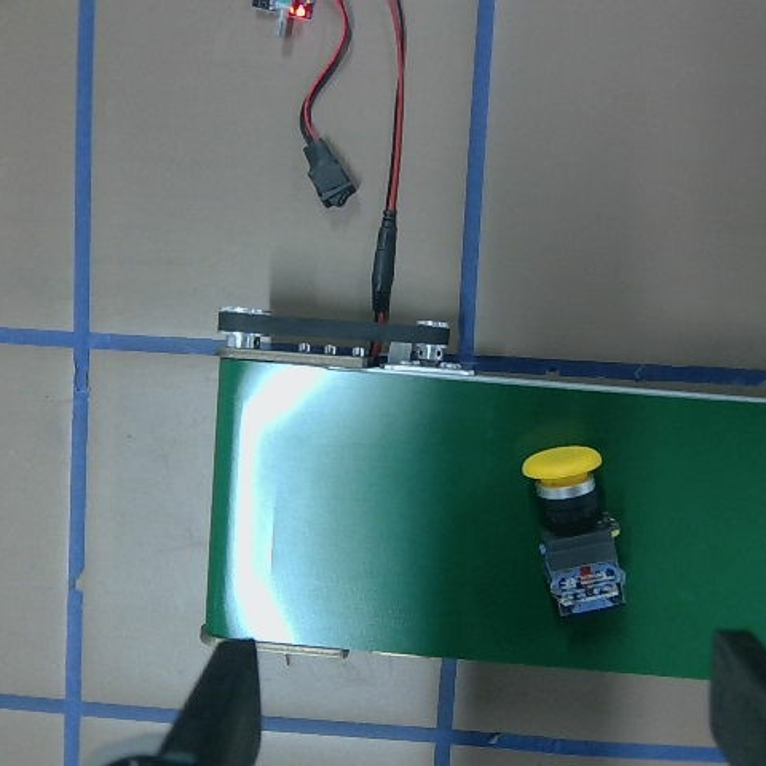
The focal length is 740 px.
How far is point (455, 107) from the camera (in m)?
0.440
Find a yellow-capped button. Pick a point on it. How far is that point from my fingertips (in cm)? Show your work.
Where the fingertips would meet: at (478, 651), depth ~ 16.0 cm
Yellow-capped button: at (560, 466), depth ~ 36.5 cm
Forward = object depth - fingertip depth = 36.5 - 16.0 = 20.5 cm
Right of the fingertips ~ 5.7 cm
Down from the fingertips ~ -1.8 cm
Distance = sqrt(forward**2 + right**2 + down**2) = sqrt(20.5**2 + 5.7**2 + (-1.8)**2) = 21.4 cm
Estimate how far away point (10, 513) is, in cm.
47.0
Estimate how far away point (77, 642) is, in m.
0.475
